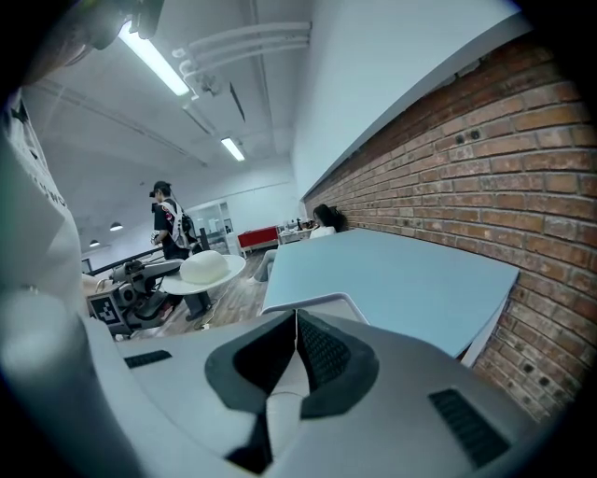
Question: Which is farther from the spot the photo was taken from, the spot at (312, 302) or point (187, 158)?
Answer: Point (187, 158), I'd say.

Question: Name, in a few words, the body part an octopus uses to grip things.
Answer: Suckers on its arms

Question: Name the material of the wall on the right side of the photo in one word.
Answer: Brick

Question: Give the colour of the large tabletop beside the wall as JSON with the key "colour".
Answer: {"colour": "light blue"}

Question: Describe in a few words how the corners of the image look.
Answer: Dark, with rounded vignetting

